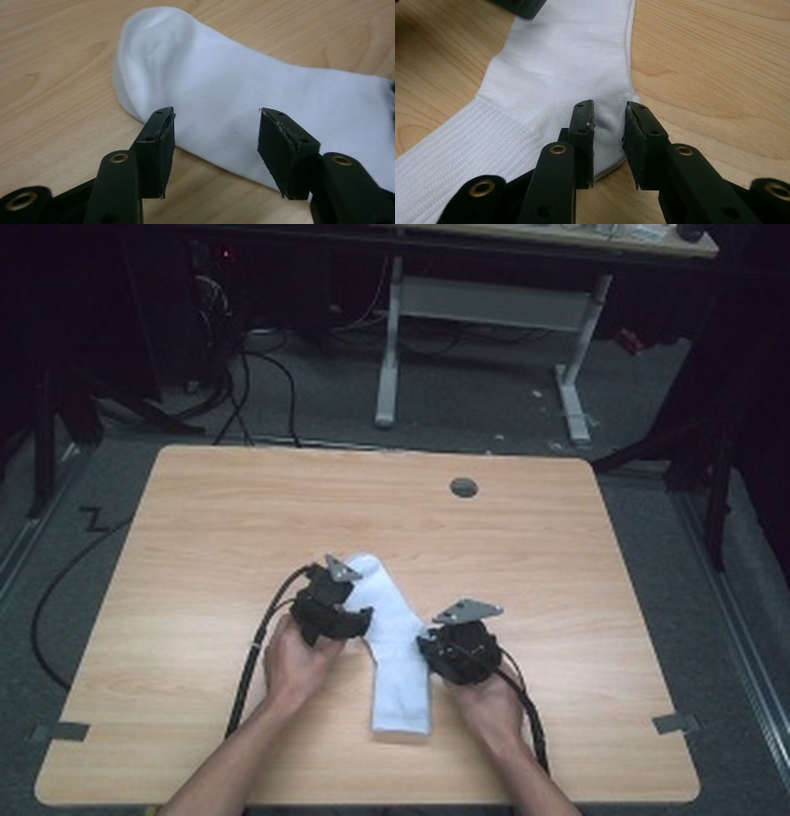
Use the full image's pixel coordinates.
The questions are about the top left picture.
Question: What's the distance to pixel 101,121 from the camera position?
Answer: The depth is 0.124 m.

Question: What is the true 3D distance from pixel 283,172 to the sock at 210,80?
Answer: My estimate is 0.064 m.

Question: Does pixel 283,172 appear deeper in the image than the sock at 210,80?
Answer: nope

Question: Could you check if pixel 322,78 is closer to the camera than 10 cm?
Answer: nope

